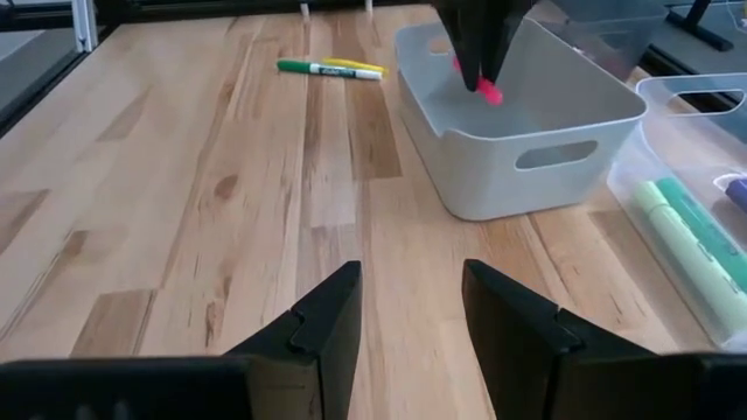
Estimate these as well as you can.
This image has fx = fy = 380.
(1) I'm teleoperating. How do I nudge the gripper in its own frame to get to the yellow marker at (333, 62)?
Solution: 7.2 centimetres left, then 6.4 centimetres up, then 41.2 centimetres forward
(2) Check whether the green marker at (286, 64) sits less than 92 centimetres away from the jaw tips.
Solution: yes
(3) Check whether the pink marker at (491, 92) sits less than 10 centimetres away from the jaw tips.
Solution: no
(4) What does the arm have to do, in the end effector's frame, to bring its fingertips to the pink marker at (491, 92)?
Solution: 7.5 centimetres right, then 3.9 centimetres up, then 21.0 centimetres forward
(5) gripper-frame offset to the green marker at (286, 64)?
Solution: 13.2 centimetres left, then 6.2 centimetres up, then 41.8 centimetres forward
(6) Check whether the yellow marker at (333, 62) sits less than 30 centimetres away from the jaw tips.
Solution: no
